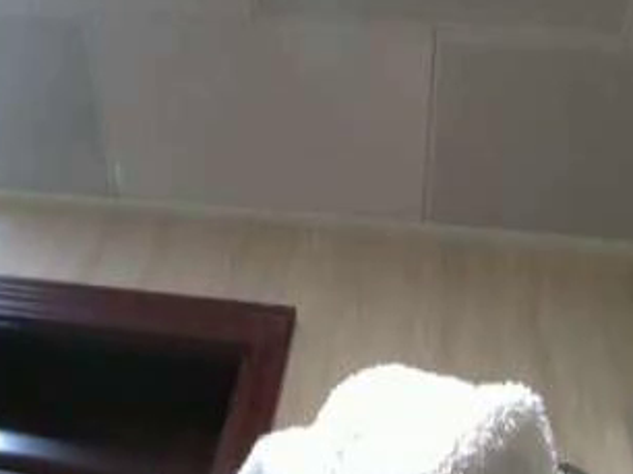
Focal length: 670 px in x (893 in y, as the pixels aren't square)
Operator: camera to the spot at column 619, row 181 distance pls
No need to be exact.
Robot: Looks like 1194 millimetres.
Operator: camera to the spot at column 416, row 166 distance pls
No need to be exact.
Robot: Looks like 1237 millimetres.
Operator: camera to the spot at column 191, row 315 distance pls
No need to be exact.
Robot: Looks like 1121 millimetres.
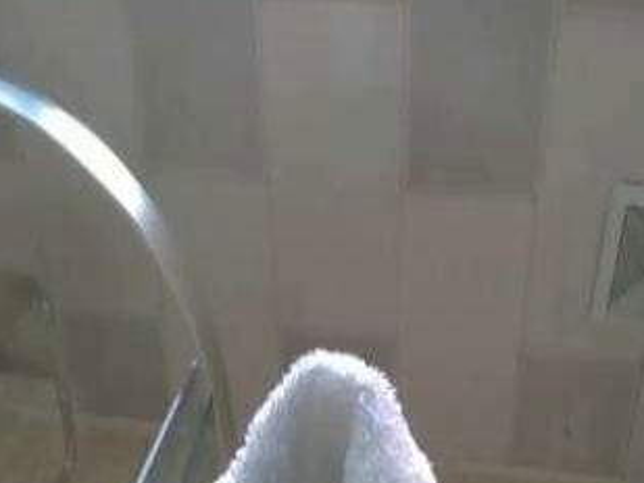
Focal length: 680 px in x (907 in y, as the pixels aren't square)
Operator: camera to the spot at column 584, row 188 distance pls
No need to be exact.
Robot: Looks like 1448 millimetres.
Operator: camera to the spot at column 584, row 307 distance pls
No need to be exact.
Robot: Looks like 1534 millimetres.
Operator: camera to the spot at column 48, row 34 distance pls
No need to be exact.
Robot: Looks like 1579 millimetres.
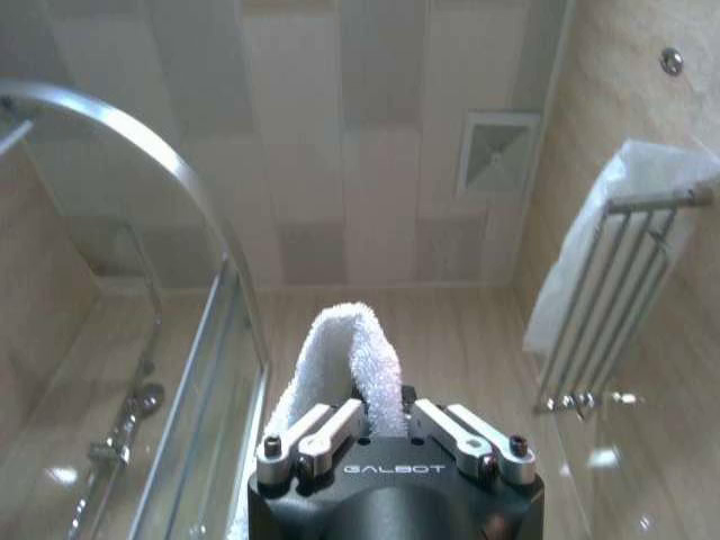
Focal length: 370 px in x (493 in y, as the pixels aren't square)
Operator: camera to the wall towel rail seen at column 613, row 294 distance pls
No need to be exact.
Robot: Looks like 837 millimetres.
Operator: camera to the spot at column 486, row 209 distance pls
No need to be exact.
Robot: Looks like 1518 millimetres.
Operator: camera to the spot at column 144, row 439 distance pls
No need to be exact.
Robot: Looks like 1324 millimetres.
